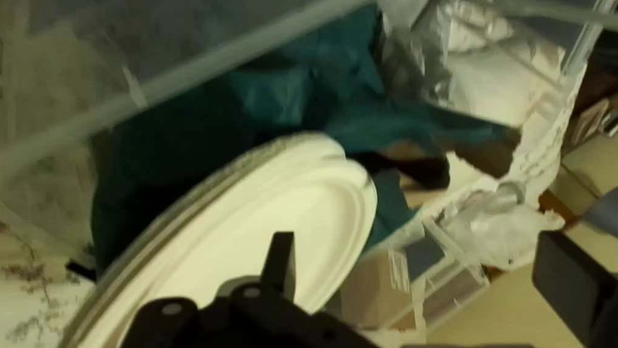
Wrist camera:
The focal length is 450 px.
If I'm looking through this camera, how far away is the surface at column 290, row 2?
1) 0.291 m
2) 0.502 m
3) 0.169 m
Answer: 1)
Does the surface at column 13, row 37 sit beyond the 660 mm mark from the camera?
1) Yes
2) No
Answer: 2)
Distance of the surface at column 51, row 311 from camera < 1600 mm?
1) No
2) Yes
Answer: 2)
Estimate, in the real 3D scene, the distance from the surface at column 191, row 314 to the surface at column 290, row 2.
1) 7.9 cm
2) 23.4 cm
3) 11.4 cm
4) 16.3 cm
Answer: 2)
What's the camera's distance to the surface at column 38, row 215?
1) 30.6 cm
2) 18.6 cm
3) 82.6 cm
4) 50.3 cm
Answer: 1)
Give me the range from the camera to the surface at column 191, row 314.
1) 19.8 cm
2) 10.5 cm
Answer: 2)
